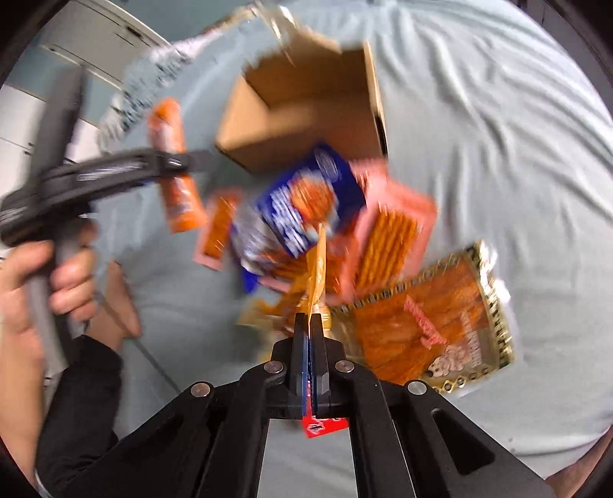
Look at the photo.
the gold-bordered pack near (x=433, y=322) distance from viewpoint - 170 mm
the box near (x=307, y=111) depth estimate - 299 mm
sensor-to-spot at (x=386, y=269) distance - 194 mm
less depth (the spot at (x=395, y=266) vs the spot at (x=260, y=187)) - the spot at (x=395, y=266)
